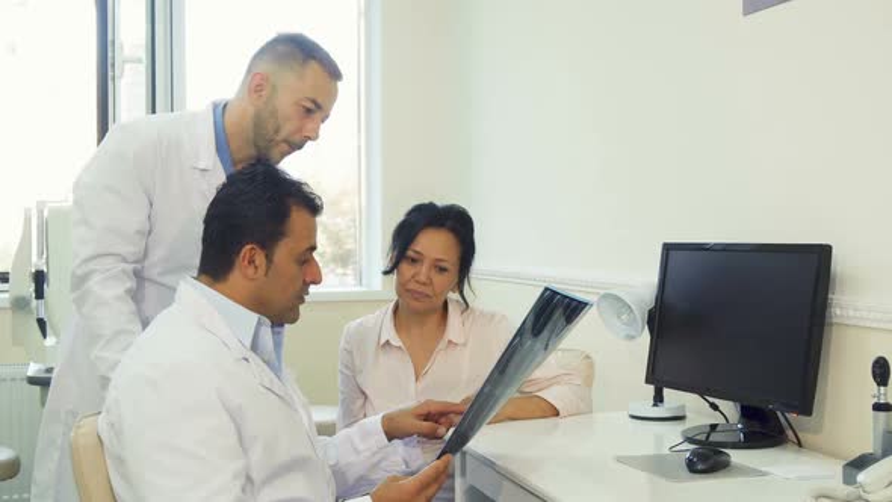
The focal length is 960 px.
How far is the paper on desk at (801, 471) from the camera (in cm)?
165.1
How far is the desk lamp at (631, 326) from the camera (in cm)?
207.8
